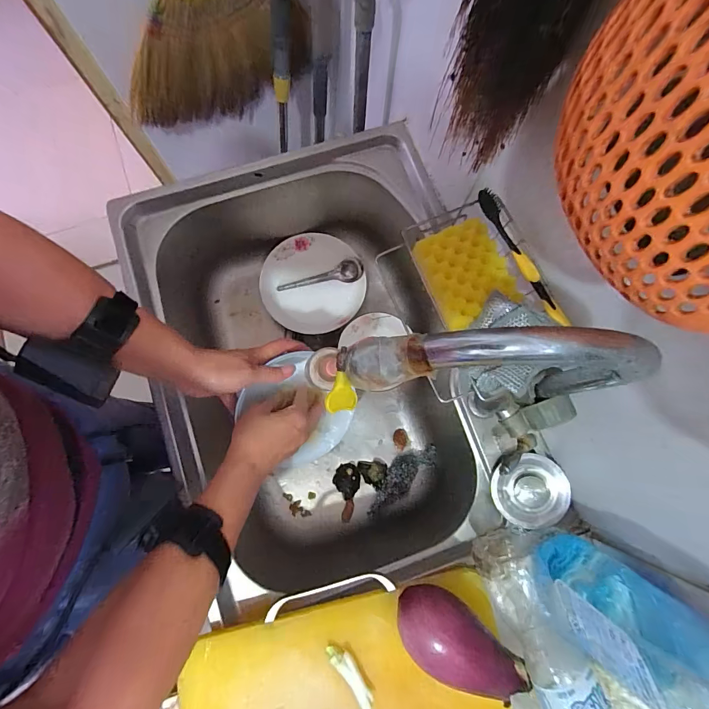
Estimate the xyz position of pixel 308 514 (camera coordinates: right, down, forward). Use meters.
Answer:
(-0.073, 0.254, 0.595)

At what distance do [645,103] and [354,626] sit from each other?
459mm

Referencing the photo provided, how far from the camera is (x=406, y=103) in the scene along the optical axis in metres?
0.65

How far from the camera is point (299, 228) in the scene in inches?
25.65

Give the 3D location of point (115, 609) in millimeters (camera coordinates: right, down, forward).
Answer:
(-161, 173, 254)

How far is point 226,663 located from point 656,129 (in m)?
0.52

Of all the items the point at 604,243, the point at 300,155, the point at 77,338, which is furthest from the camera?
the point at 300,155

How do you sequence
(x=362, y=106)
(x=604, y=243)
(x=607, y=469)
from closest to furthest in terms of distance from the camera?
(x=604, y=243) → (x=607, y=469) → (x=362, y=106)

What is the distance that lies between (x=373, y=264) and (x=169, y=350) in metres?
0.39

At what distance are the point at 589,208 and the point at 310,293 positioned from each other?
0.54m

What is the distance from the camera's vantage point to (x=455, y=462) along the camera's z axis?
1.948 feet

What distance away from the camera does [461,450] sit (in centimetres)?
60.0

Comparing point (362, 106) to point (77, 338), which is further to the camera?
point (362, 106)

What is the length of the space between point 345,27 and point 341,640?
2.965 feet

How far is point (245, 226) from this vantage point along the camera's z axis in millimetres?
637

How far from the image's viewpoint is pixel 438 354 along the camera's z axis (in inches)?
7.03

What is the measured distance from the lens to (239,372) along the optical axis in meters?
0.39

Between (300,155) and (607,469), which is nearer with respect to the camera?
(607,469)

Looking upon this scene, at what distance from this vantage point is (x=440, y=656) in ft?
1.11

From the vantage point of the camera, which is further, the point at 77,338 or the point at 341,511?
the point at 341,511

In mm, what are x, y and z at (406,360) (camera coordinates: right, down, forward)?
(26, 3, 188)

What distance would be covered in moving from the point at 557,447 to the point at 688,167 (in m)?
0.39

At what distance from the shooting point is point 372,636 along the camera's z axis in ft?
1.27
